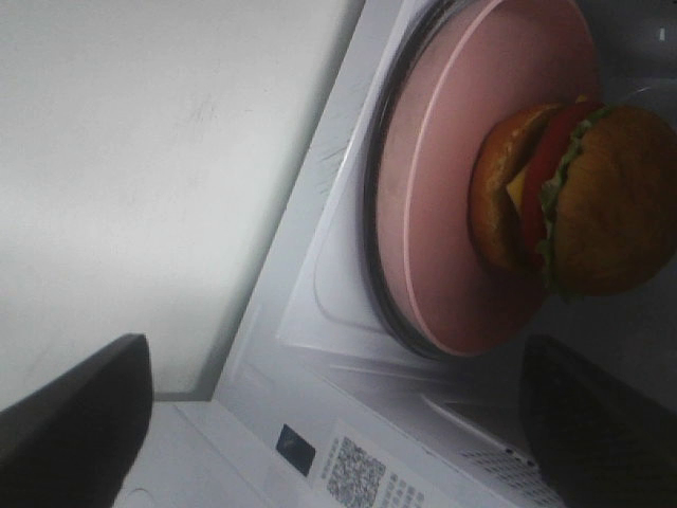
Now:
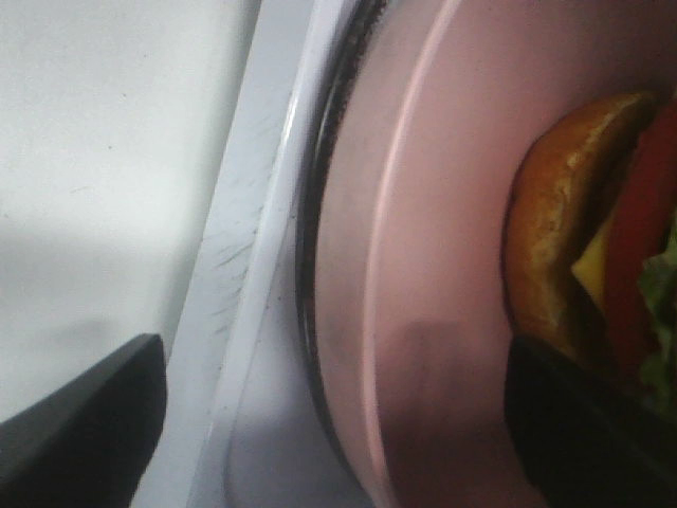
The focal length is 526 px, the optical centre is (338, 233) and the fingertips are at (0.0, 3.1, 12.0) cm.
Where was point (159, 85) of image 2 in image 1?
[295, 55]
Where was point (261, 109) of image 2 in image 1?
[355, 79]
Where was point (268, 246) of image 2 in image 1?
[354, 148]
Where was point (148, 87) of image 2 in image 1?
[289, 58]
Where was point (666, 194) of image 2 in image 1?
[558, 150]
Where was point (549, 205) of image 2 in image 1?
[499, 156]
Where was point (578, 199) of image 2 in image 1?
[515, 154]
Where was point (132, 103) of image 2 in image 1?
[281, 66]
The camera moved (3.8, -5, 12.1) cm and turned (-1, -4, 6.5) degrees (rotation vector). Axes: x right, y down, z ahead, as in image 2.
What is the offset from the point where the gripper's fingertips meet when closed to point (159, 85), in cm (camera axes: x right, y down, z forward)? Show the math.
Same point in image 1: (295, 55)
Lens distortion: small
Corrected for the turn = (295, 55) rotated by (1, 4, -6.5) degrees = (311, 50)
Shift in x = 311 - 159 = 152 px
Pixels from centre = 311 - 338 = -27 px
Depth = (focal length * move right - pixels from centre * move ahead) / shift = (526 * 3.8 - (-27) * 12.1) / 152 = (1998.8 - (-326.7)) / 152 = 2325.5 / 152 = 15.3 cm
Right of the camera = (x - centre x) * depth / focal length = (159 - 338) * 15.3 / 526 = -5.2 cm
Down from the camera = (y - centre y) * depth / focal length = (85 - 233) * 15.3 / 526 = -4.3 cm
From the fingertips = (right, down, depth) - fingertips = (-5.2, -4.3, 15.3) - (0.0, 3.1, 12.0) = (-5.2, -7.4, 3.3) cm
Is that point where the fingertips would close? no
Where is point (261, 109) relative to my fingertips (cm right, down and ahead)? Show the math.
Same point in image 1: (355, 79)
Lens distortion: small
Corrected for the turn = (355, 79) rotated by (1, 4, -6.5) degrees = (374, 65)
Shift in x = 374 - 261 = 113 px
Pixels from centre = 374 - 338 = 36 px
Depth = (focal length * move right - pixels from centre * move ahead) / shift = (526 * 3.8 - 36 * 12.1) / 113 = (1998.8 - 435.6) / 113 = 1563.2 / 113 = 13.8 cm
Right of the camera = (x - centre x) * depth / focal length = (261 - 338) * 13.8 / 526 = -2.0 cm
Down from the camera = (y - centre y) * depth / focal length = (109 - 233) * 13.8 / 526 = -3.3 cm
From the fingertips = (right, down, depth) - fingertips = (-2.0, -3.3, 13.8) - (0.0, 3.1, 12.0) = (-2.0, -6.4, 1.8) cm
Is that point where the fingertips would close? no
